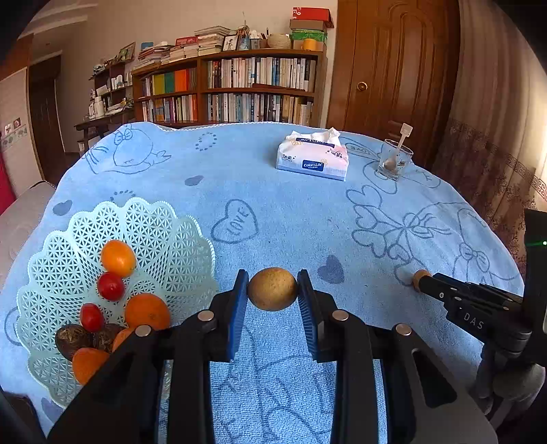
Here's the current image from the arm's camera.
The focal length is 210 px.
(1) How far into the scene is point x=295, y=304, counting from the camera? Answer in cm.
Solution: 18.2cm
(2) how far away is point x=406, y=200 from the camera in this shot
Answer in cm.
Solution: 33.8cm
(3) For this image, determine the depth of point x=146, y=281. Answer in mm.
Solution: 181mm
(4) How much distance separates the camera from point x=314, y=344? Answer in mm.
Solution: 68mm
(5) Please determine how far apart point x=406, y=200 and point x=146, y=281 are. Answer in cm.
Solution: 42.5cm
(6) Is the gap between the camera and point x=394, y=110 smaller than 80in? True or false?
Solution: True
